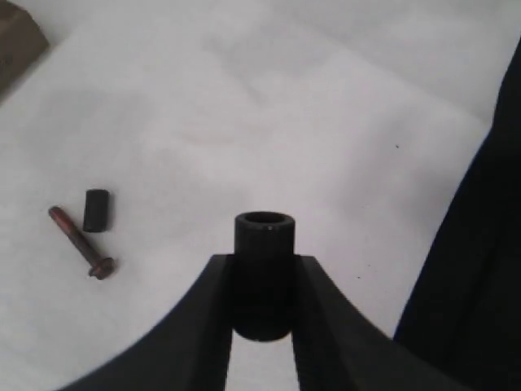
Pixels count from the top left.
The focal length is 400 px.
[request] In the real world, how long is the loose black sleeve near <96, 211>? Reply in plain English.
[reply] The true length of the loose black sleeve near <96, 211>, not its pixel size, is 0.034 m.
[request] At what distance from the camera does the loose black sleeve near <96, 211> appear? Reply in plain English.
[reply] The loose black sleeve near <96, 211> has a depth from the camera of 0.321 m.
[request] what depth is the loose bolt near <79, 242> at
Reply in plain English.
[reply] The loose bolt near <79, 242> has a depth from the camera of 0.316 m.
